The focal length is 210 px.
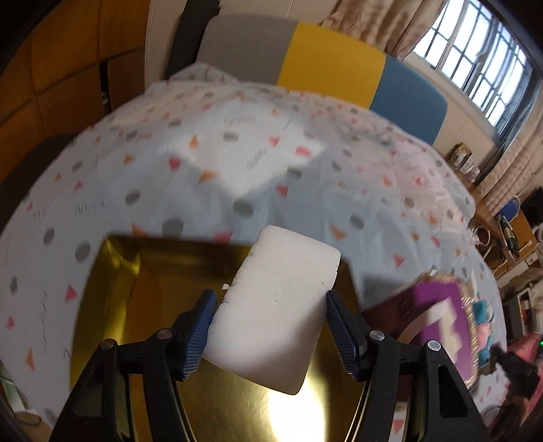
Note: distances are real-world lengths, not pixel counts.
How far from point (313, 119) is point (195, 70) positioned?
1.843 feet

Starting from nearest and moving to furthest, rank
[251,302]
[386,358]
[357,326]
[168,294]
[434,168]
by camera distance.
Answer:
[386,358]
[357,326]
[251,302]
[168,294]
[434,168]

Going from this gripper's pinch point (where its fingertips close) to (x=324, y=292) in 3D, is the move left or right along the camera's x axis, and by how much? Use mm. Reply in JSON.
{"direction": "right", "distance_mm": 33}

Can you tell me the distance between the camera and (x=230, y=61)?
610mm

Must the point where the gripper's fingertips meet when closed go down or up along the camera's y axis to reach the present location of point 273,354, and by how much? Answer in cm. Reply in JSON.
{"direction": "down", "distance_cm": 2.4}

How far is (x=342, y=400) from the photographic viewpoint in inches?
6.64

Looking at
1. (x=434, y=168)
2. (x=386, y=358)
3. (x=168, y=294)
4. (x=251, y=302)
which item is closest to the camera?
(x=386, y=358)

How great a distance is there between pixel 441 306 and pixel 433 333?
0.075 ft

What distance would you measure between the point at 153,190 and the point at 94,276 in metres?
0.167

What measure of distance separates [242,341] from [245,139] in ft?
1.213

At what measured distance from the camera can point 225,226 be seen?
269 millimetres

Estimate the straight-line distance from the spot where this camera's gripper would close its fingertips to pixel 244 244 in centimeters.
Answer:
8.5

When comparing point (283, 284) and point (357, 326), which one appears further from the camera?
point (283, 284)

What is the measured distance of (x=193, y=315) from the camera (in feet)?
0.277

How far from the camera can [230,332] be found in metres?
0.097

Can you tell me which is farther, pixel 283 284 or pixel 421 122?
pixel 421 122

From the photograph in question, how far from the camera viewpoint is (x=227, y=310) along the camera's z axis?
0.104 meters

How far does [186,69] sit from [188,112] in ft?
1.756

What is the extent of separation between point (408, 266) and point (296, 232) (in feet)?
0.732

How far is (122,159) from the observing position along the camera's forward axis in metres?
0.292

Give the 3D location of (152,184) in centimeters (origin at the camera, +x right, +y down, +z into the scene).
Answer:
(-18.6, -8.5, 28.7)

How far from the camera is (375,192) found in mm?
439

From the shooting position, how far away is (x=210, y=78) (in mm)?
633

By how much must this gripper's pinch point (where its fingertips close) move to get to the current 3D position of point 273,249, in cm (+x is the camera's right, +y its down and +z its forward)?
(0.3, -2.7, 0.2)

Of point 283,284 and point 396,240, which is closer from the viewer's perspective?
point 283,284

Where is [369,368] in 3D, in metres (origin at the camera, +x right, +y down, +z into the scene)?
(0.035, 0.046, 0.056)

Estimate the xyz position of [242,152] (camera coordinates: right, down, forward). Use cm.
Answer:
(-4.9, -15.3, 35.1)
